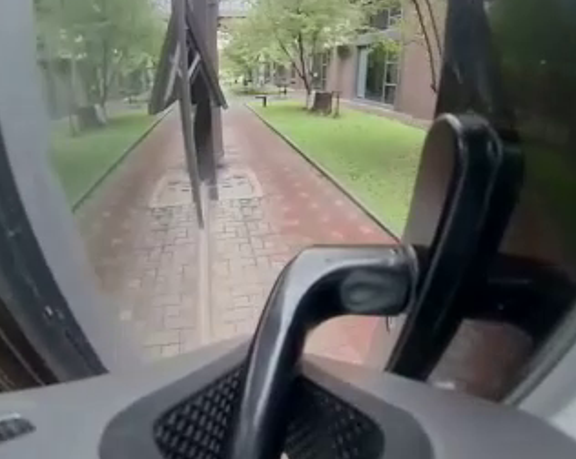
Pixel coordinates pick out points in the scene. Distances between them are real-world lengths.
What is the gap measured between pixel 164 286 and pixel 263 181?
195.0 cm

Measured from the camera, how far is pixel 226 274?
6.074 ft

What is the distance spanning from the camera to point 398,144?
4.697m

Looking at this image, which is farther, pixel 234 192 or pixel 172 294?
pixel 234 192

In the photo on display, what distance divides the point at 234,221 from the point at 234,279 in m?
0.797

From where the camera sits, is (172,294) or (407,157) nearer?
(172,294)

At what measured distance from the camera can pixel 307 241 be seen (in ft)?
7.268

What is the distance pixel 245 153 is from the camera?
14.101 ft

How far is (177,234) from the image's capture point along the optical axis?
225.4 cm

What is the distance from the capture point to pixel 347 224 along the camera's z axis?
2.432 meters

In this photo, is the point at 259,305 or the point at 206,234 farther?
the point at 206,234

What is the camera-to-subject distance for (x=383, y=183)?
3.198 meters

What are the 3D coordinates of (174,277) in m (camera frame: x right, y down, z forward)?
(-0.780, 0.343, 1.786)

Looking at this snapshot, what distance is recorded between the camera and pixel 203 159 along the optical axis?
8.620ft

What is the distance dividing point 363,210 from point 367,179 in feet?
2.628

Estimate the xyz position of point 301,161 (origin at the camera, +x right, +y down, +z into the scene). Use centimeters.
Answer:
(20.9, -101.7, 396.3)

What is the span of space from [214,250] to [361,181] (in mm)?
2020

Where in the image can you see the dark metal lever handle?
(316, 283)
